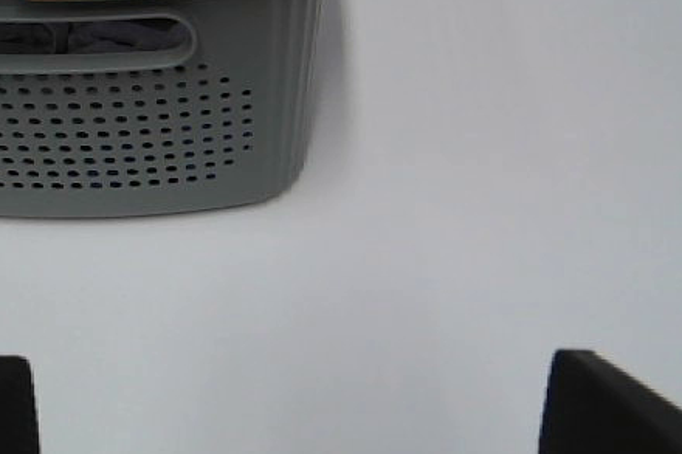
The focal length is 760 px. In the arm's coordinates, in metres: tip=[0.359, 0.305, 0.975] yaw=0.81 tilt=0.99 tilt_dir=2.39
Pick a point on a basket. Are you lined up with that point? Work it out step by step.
Basket: pixel (189, 124)
Going straight down, the gripper lands: below the image
Offset right in the image ≈ -0.045 m
Offset up in the image ≈ 0.210 m
Image right, in the arm's axes = (cos(yaw), sin(yaw)) = (cos(0.81), sin(0.81)) = (0.689, 0.724)
Image up, in the arm's axes = (-sin(yaw), cos(yaw)) = (-0.724, 0.689)
Move = offset right × image right + offset up × image up = -0.045 × (0.689, 0.724) + 0.210 × (-0.724, 0.689) = (-0.183, 0.112) m
Goal = tip + move = (0.359, 0.305) + (-0.183, 0.112) = (0.176, 0.417) m
Distance to move = √((-0.183)² + 0.112²) = 0.215 m
Lined up (within 0.02 m)? 0.215 ≥ 0.02, so no
